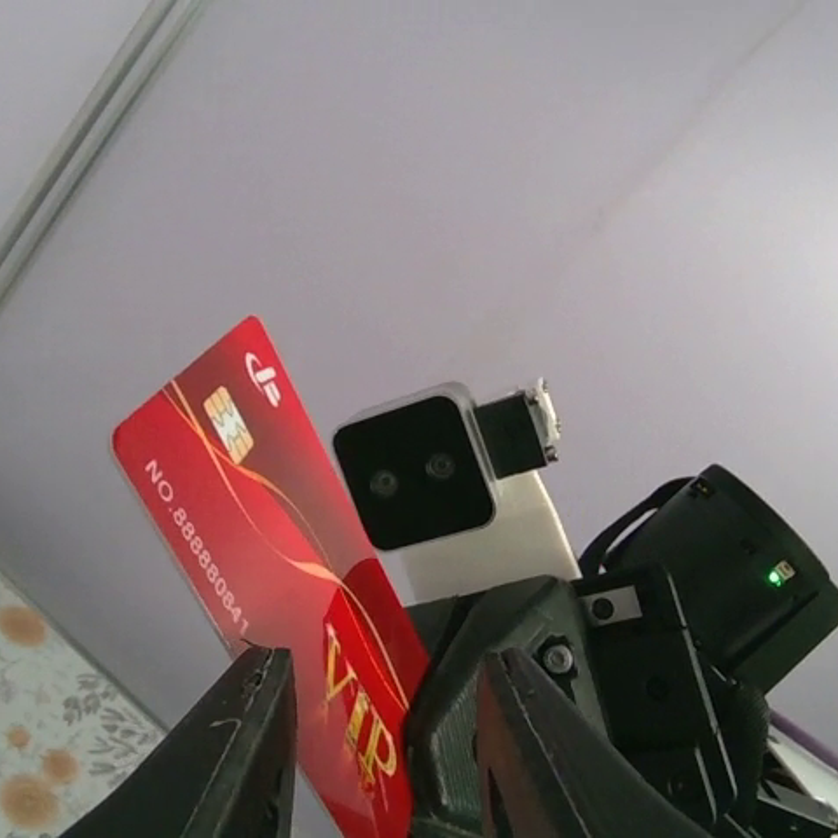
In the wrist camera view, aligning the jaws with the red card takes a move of 2.5cm left and 2.0cm up.
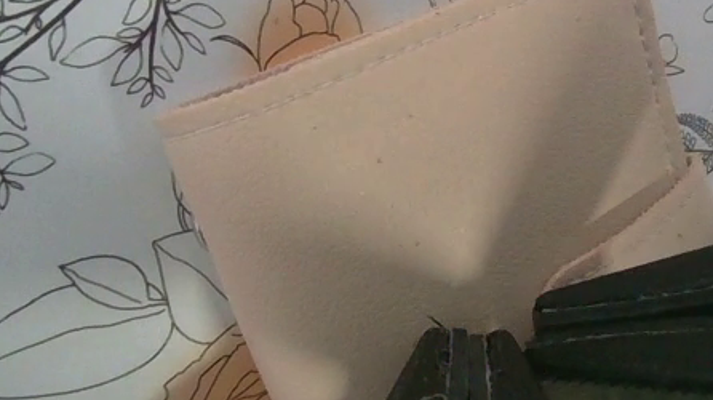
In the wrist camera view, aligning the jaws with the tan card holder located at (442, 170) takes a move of 0.4cm left and 2.5cm up.
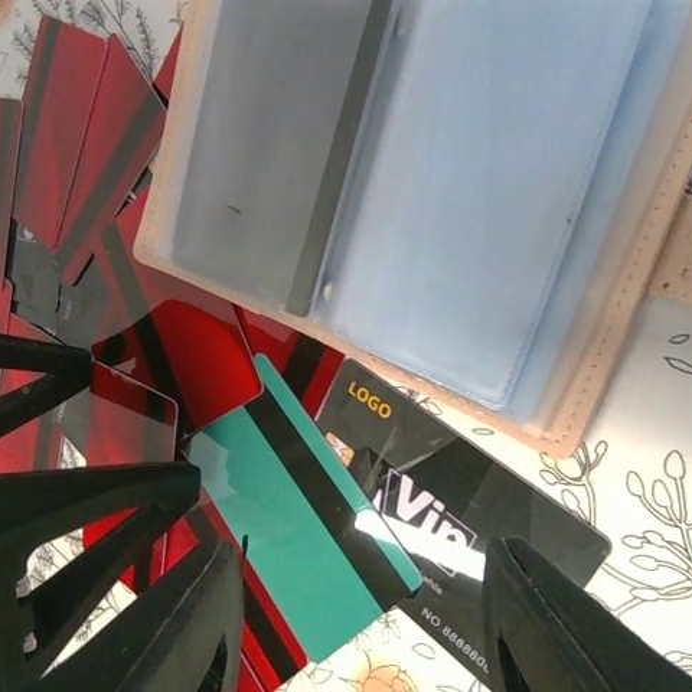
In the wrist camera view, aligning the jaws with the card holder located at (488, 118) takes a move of 2.6cm right and 5.9cm up.
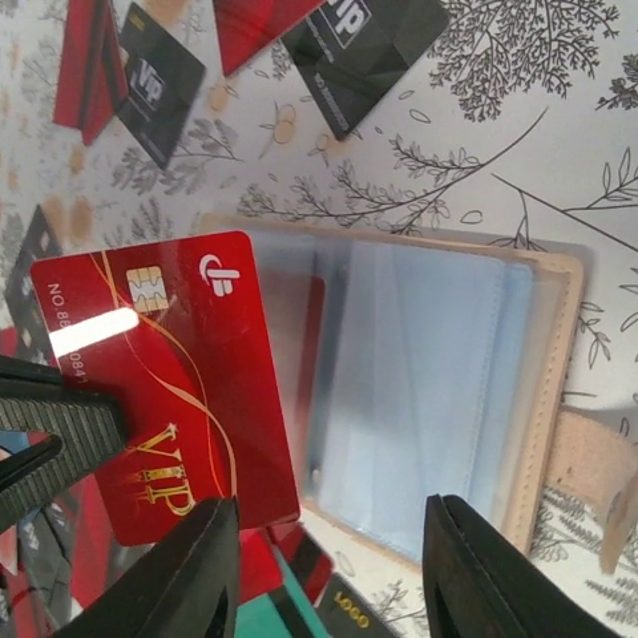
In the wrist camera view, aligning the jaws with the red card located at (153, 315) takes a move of 4.6cm left and 1.3cm up.
